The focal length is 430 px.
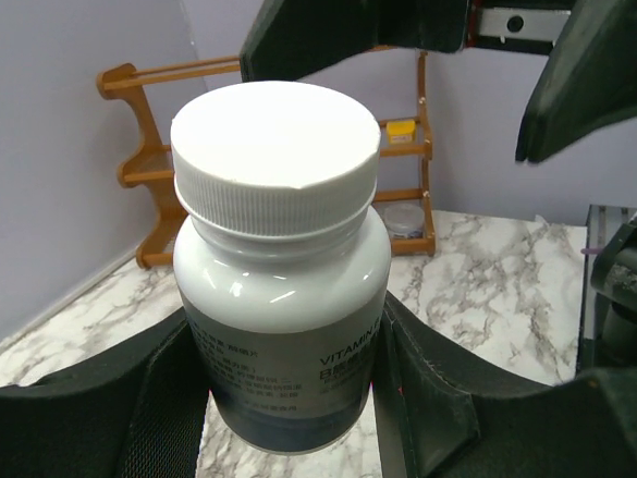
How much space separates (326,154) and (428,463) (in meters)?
0.057

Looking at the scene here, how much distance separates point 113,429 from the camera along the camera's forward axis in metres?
0.066

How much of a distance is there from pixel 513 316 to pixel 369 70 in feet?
1.494

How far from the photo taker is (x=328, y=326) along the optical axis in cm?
8.5

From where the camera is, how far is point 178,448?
0.098 m

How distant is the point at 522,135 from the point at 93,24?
0.781 meters

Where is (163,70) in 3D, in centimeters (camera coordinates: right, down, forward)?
(-25.3, -27.5, 69.5)

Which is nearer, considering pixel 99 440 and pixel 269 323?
pixel 99 440

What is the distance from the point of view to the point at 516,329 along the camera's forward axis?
1.647 ft

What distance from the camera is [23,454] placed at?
0.050 metres

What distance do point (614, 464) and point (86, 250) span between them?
816 millimetres

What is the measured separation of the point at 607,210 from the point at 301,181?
76.0 cm

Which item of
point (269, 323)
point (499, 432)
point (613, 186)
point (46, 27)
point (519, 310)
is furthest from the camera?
point (613, 186)

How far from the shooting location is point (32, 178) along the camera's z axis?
633mm

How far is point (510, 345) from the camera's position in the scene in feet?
1.584

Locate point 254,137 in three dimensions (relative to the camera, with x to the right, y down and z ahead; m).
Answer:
(-0.011, -0.018, 0.075)

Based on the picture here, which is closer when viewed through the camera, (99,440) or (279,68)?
(99,440)

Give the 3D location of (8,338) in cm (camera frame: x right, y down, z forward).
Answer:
(-47.0, 15.0, 63.2)

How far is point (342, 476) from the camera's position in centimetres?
38.5

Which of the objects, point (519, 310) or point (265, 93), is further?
point (519, 310)

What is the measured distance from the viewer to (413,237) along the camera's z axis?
640 millimetres

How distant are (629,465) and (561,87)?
0.073 metres

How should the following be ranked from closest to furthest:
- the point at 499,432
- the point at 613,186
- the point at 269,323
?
the point at 499,432 < the point at 269,323 < the point at 613,186
